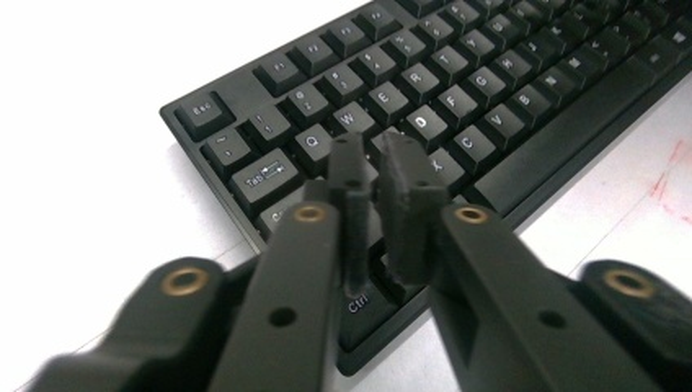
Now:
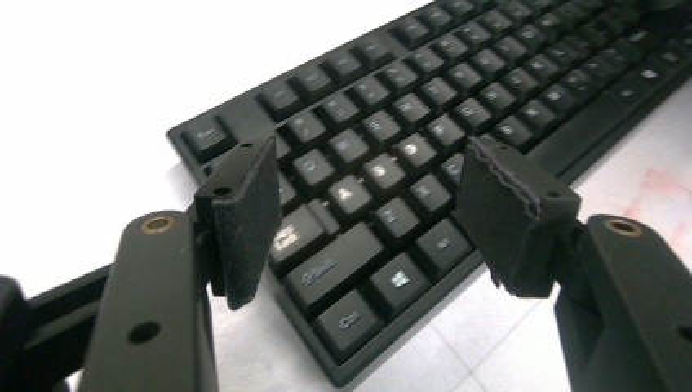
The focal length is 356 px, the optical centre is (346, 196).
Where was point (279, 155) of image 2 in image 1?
[280, 131]
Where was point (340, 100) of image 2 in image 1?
[343, 72]
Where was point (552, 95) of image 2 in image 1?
[572, 62]
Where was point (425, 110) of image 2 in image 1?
[434, 81]
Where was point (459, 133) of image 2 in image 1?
[472, 104]
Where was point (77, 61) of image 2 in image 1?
[66, 39]
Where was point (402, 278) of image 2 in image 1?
hidden
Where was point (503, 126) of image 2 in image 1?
[520, 96]
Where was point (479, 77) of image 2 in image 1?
[491, 45]
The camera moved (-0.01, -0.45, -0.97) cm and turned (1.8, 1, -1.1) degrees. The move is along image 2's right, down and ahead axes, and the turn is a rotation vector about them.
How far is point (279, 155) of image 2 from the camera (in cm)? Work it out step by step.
Same point in image 1: (280, 131)
Lens distortion: small
With the camera's turn undone = (280, 131) rotated by (-1.8, -1, 1.1) degrees = (275, 141)
Disparity in y = 141 − 155 = -14 px
Pixels from centre = 141 − 196 = -55 px
Depth = (focal length × move down − pixels from centre × move ahead) / disparity = (356 × (-0.45) − (-55) × (-0.97)) / (-14) = (-160.2 − 53.35) / (-14) = -213.55 / (-14) = 15.3 cm
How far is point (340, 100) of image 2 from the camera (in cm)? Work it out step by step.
Same point in image 1: (343, 72)
Lens distortion: small
With the camera's turn undone = (343, 72) rotated by (-1.8, -1, 1.1) degrees = (339, 84)
Disparity in y = 84 − 100 = -16 px
Pixels from centre = 84 − 196 = -112 px
Depth = (focal length × move down − pixels from centre × move ahead) / disparity = (356 × (-0.45) − (-112) × (-0.97)) / (-16) = (-160.2 − 108.64) / (-16) = -268.84 / (-16) = 16.8 cm
